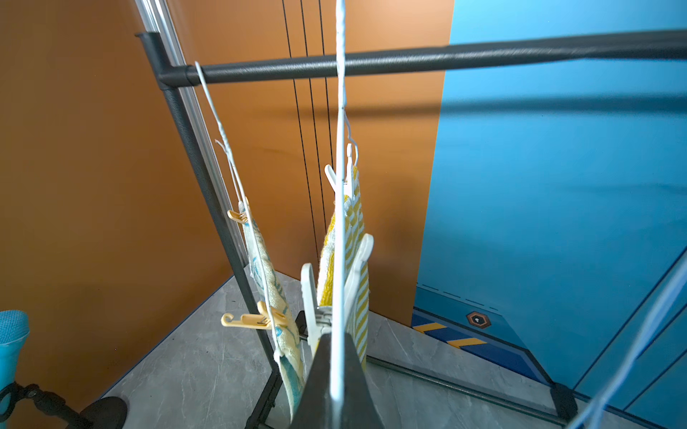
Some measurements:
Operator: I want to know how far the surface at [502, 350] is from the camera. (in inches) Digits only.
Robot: 20.8
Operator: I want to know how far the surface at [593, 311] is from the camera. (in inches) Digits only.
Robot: 16.0
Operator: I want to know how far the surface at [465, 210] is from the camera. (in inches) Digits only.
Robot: 16.9
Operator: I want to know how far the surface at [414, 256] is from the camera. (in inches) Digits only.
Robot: 20.8
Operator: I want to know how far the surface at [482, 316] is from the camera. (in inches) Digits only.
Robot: 20.3
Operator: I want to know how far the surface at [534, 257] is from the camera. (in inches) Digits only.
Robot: 16.2
